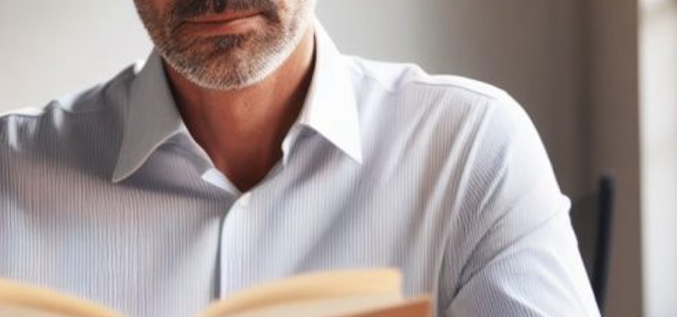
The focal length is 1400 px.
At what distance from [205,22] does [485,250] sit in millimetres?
366

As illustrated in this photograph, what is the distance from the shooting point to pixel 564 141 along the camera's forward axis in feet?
19.3

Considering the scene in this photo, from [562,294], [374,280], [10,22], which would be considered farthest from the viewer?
[10,22]

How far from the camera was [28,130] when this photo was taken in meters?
1.53

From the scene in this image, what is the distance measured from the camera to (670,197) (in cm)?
511

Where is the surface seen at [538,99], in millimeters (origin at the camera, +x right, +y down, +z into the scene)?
(833, -244, 5878)

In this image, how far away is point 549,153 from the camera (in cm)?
588

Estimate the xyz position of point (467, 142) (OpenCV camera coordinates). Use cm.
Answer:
(13, -2, 147)

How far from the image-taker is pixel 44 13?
18.7 feet

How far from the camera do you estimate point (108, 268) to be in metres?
1.46

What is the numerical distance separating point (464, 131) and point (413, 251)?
0.14 metres

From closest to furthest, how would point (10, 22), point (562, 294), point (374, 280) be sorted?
point (374, 280) → point (562, 294) → point (10, 22)

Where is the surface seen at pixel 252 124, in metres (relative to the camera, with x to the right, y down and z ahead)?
(-0.09, -0.04, 1.51)

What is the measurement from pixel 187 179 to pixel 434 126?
0.27 meters

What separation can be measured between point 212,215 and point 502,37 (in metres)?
4.53

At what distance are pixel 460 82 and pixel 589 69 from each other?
14.5ft

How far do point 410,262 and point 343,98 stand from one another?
0.19 m

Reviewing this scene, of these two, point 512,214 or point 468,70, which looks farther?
point 468,70

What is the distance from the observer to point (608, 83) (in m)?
5.62

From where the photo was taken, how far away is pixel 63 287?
1.47m

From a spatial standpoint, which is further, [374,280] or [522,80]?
[522,80]

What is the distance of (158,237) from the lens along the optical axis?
4.79 ft

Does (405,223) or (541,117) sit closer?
(405,223)
